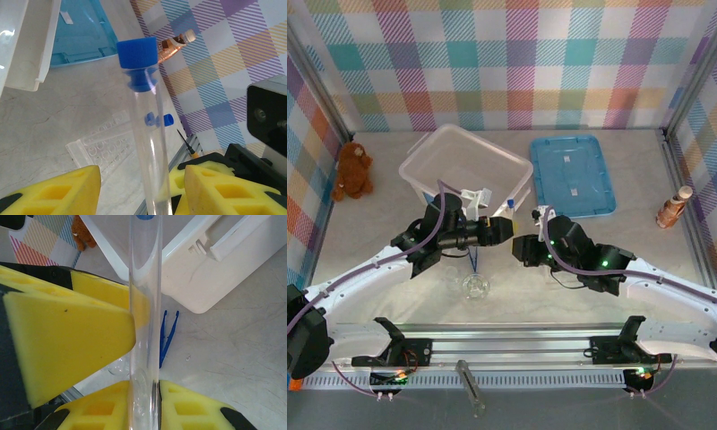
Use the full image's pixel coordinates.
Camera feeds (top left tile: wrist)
Pointing the TCP at the test tube at (144, 107) means moving it in the image up.
